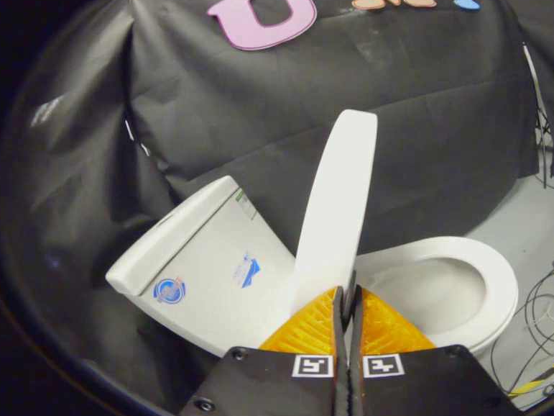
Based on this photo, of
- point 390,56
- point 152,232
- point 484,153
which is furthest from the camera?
point 484,153

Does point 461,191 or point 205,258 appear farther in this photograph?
point 461,191

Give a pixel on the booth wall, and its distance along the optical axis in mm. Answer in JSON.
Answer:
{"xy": [345, 97], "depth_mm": 562}

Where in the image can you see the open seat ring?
[460, 285]

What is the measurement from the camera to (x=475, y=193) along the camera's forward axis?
2.157 ft

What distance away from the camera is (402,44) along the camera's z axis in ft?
1.495

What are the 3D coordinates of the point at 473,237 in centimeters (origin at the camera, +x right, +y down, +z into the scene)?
(79.0, 15.3, 71.2)

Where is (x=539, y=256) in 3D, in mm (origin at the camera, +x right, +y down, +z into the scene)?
(910, 231, 423)

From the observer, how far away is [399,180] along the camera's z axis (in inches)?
25.80

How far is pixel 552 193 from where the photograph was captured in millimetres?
515

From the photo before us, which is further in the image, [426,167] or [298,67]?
[426,167]

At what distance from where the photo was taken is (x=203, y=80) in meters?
0.570

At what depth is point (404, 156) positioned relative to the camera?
619 mm

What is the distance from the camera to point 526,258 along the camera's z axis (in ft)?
1.540

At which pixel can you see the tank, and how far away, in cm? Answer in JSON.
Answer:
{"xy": [202, 270], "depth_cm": 33.6}

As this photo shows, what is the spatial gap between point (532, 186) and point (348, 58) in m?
1.140

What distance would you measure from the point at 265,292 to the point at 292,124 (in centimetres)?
48.5

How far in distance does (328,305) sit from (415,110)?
692mm

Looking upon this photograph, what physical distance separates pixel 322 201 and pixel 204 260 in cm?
27.7

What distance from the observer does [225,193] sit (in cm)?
45.7
